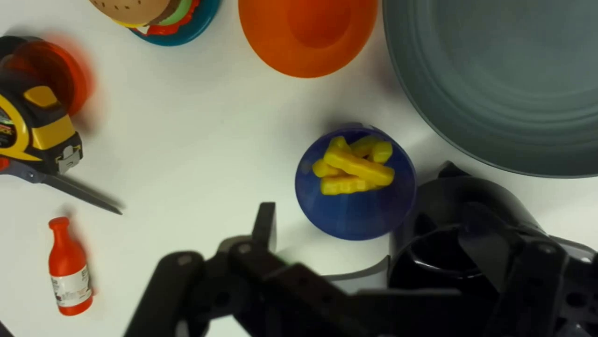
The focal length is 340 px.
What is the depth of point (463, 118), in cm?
26.1
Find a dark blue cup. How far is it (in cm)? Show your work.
Pixel: (352, 215)
Opposite edges: (315, 225), (397, 143)
Size in pixels = sqrt((397 - 315)^2 + (225 - 143)^2) = 116 px
Real size: about 8.3 cm
Distance = focal length * real size / size in pixels = 340 * 8.3 / 116 = 24.3 cm
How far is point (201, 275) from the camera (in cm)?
10.7
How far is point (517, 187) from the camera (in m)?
0.284
